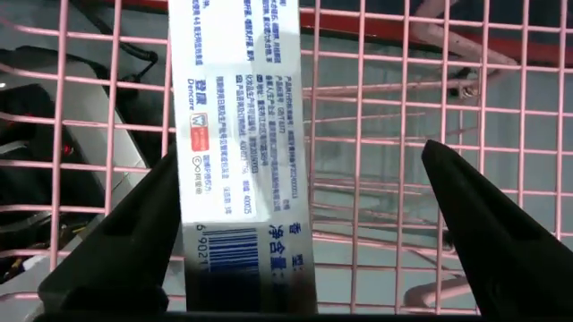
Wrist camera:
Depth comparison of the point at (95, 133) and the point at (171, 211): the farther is the point at (95, 133).
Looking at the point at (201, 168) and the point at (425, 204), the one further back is the point at (425, 204).
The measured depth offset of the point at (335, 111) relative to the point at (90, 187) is 7 in.
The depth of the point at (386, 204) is 30 in.
